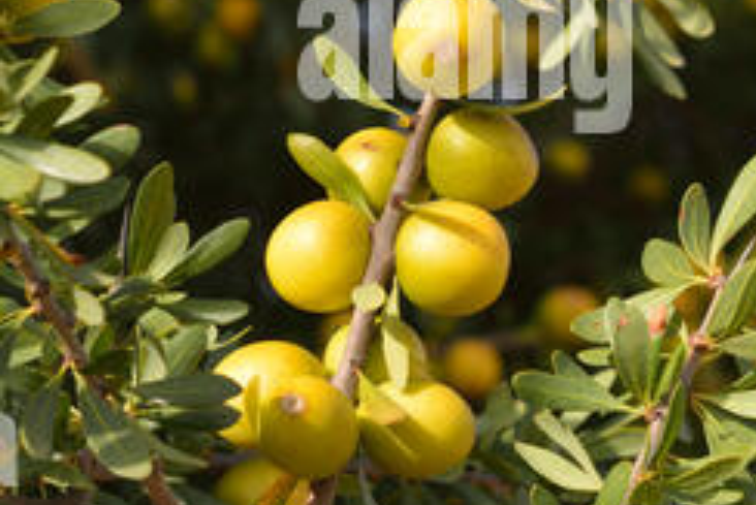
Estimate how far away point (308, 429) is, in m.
0.90
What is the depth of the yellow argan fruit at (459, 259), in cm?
96.5
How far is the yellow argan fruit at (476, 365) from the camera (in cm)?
209.4
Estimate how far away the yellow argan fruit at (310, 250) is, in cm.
98.5
